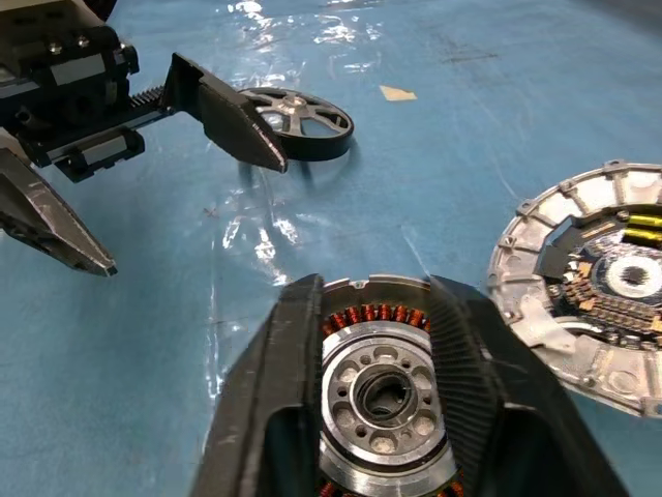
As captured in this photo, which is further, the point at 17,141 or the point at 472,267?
the point at 472,267

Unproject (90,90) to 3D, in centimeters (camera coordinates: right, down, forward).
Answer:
(-9.5, -6.5, 16.1)

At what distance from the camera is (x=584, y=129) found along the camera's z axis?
29.5cm

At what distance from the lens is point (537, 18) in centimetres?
46.0

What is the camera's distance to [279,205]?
244 millimetres

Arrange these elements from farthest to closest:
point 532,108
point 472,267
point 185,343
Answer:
point 532,108
point 472,267
point 185,343

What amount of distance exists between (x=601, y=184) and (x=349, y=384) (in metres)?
0.117

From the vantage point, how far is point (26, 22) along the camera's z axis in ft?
0.477

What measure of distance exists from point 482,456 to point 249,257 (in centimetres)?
16.8

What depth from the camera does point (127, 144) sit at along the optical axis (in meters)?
0.182

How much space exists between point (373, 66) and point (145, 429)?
0.349m

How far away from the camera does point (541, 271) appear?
14.5cm

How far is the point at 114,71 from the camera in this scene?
16.2cm

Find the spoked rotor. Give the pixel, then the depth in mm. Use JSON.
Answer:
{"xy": [297, 121], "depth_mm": 251}

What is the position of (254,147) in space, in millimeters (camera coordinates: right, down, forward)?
(-31, -44, 173)

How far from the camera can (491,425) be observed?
0.204ft

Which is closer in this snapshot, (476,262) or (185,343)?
(185,343)

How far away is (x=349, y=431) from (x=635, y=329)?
0.305ft
